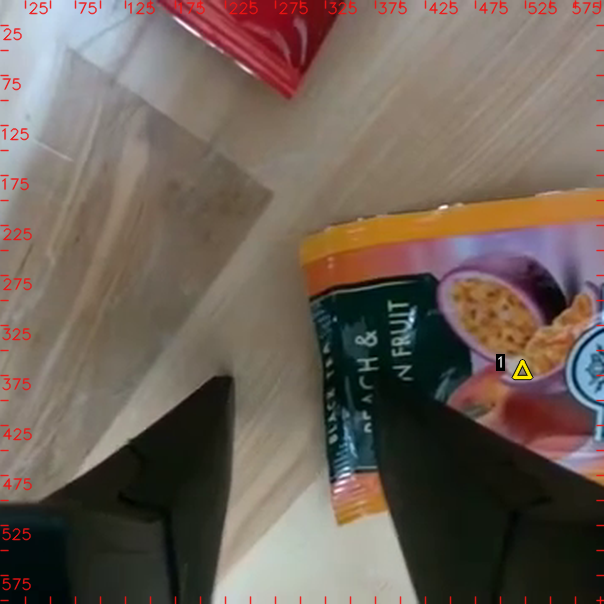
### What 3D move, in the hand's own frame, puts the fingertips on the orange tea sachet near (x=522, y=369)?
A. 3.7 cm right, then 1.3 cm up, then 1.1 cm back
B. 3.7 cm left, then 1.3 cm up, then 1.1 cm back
A

